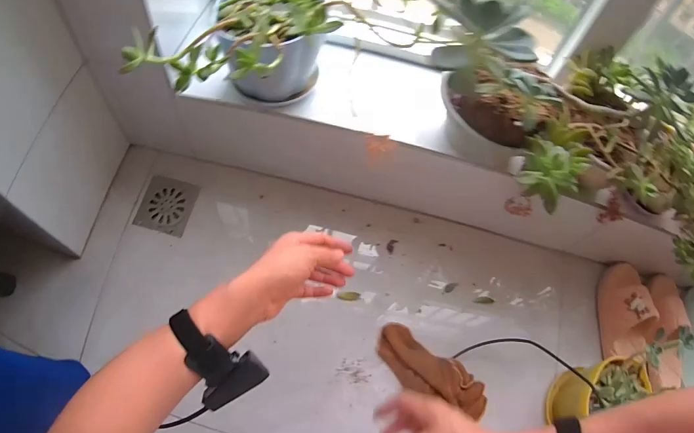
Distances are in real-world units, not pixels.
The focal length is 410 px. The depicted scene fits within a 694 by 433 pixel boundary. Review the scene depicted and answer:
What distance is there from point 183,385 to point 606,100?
661mm

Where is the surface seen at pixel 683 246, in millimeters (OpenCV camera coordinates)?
(485, 40, 433)

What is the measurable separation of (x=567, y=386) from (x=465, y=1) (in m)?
0.64

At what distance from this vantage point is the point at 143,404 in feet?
0.92

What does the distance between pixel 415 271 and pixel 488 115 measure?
32.0 cm

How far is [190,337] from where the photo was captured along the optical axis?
31.8cm

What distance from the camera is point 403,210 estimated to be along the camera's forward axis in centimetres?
69.8

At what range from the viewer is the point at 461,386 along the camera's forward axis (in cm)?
55.6

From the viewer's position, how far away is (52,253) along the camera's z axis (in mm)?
587

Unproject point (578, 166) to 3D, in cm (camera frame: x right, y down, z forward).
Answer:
(24.2, -5.4, 37.1)

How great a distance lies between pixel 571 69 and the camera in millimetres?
514

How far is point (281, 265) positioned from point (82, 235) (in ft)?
1.58

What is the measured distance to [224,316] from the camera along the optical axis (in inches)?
13.10

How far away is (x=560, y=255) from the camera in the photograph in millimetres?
715

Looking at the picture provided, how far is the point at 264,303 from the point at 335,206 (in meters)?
0.35

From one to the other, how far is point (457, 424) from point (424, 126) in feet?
1.44

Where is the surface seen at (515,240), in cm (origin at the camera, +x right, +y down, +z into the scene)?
(31.3, 4.4, 70.7)

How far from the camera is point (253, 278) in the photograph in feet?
1.15
